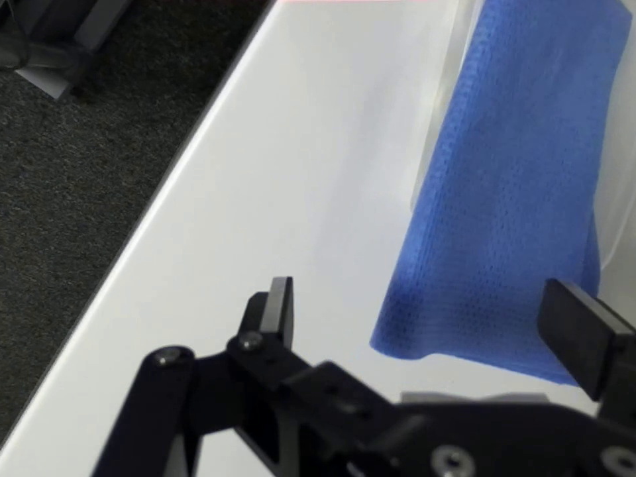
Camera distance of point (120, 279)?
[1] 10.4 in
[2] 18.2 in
1
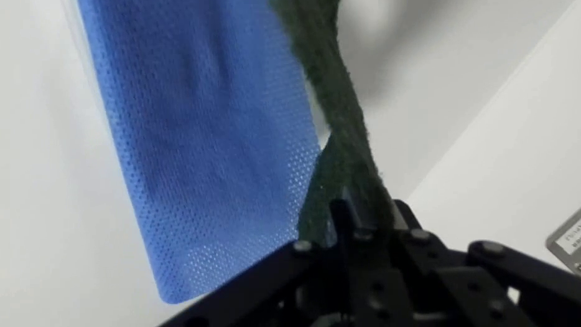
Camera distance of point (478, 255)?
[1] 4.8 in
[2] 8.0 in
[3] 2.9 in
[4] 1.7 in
1
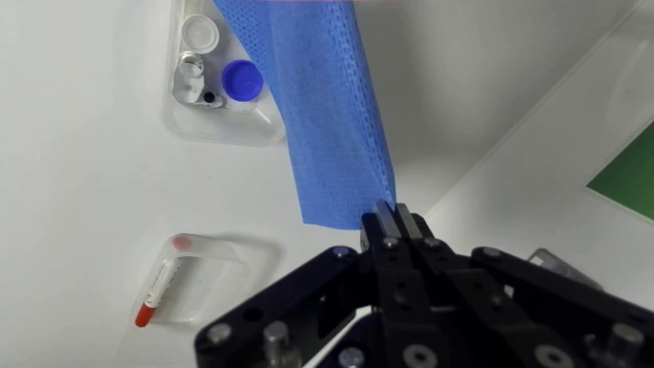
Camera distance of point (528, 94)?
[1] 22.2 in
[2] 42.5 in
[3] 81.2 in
1
